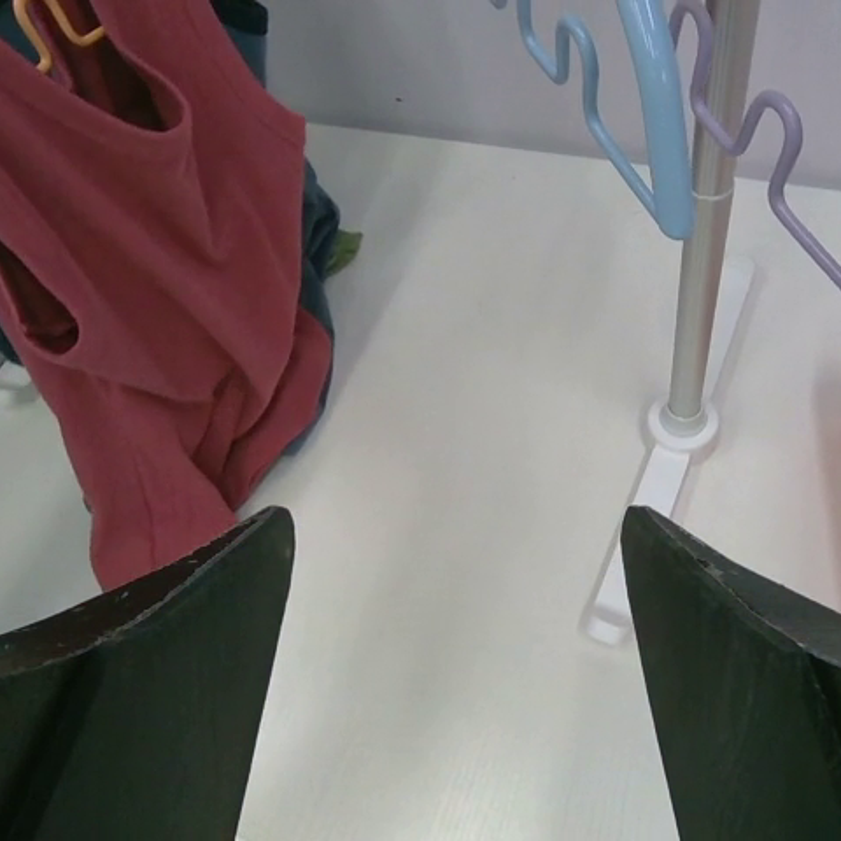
> Which direction and how far sideways to align the fingertips with the fabric seen at (125,211)? Reply in plain English.
It comes to 20.0 cm to the left.
> Give the depth of the fabric seen at (125,211) relative to the camera. Reply in plain English.
Approximately 40.1 cm.
